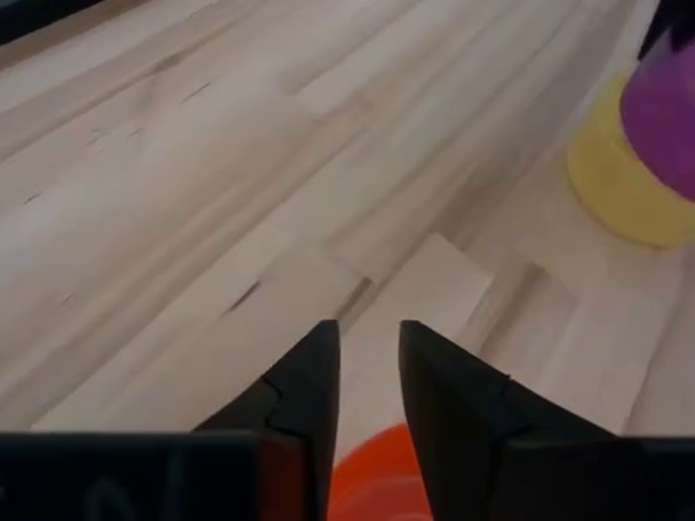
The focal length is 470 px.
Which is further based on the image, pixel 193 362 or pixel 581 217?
pixel 581 217

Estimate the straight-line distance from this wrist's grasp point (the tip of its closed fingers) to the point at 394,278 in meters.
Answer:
0.139

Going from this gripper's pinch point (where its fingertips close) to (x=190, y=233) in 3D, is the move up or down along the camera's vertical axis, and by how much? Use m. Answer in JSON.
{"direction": "up", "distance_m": 0.034}

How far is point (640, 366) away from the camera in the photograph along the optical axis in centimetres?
25.8

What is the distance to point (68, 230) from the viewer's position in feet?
0.703

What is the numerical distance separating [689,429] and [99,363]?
0.957 feet

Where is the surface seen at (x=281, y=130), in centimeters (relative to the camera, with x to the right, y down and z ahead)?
(-3.9, -7.6, 27.4)

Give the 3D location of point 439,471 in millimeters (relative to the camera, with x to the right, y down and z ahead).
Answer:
(15, 36, 79)

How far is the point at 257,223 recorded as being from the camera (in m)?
0.242

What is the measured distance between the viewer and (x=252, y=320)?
0.714 feet

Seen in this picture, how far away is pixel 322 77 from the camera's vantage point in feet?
0.997

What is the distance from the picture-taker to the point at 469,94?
0.330 m

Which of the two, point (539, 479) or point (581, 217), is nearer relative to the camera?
point (539, 479)

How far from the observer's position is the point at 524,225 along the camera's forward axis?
0.935 ft

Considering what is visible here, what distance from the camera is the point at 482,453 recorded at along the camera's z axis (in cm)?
6.3

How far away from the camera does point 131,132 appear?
0.249 m

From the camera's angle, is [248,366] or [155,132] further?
[155,132]

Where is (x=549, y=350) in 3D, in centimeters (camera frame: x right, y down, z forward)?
(10.6, 4.7, 24.8)

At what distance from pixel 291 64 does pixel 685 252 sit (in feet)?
0.923

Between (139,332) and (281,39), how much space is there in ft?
0.702

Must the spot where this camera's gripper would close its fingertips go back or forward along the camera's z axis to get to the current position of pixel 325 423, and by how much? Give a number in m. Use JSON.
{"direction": "back", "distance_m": 0.036}

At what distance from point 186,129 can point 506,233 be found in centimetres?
19.3

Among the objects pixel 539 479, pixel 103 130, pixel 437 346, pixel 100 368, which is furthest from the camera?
pixel 103 130

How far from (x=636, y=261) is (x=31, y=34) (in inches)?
15.18

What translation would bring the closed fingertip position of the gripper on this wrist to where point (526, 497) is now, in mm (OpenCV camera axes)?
(14, 6, -57)

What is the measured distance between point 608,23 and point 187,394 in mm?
462

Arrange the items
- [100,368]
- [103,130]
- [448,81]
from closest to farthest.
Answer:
[100,368] < [103,130] < [448,81]
